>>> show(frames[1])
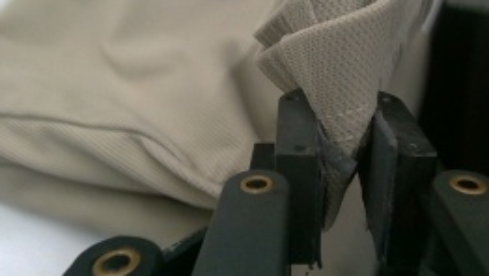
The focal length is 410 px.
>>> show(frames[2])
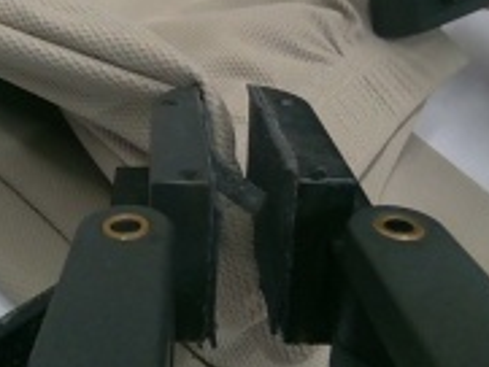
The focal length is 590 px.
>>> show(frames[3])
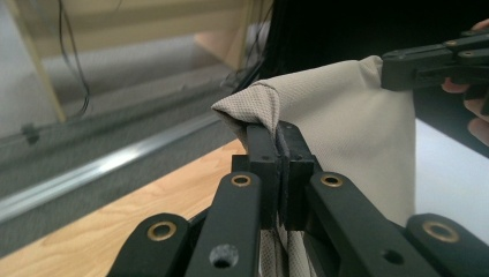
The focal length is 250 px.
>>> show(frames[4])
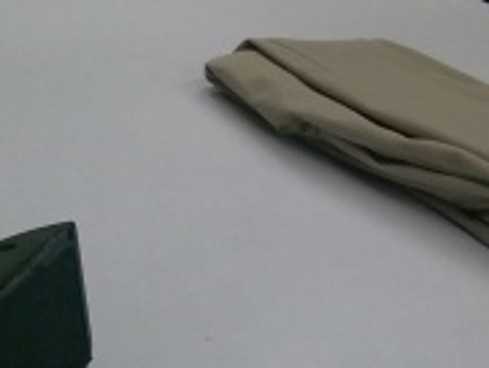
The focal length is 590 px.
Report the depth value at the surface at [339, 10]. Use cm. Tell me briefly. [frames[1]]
Approximately 9.6 centimeters.

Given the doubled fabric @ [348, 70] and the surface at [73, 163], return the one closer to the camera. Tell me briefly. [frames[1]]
The doubled fabric @ [348, 70], it seems.

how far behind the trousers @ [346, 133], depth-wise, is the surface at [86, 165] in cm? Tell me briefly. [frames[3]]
Roughly 93.8 centimeters.

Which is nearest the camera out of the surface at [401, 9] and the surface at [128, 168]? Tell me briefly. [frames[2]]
The surface at [128, 168].

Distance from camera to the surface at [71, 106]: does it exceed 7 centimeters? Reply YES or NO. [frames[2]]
YES

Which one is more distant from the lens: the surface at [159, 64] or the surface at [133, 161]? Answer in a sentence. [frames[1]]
The surface at [159, 64] is the farther one.

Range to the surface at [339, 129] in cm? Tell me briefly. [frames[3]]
About 15.9 centimeters from the camera.

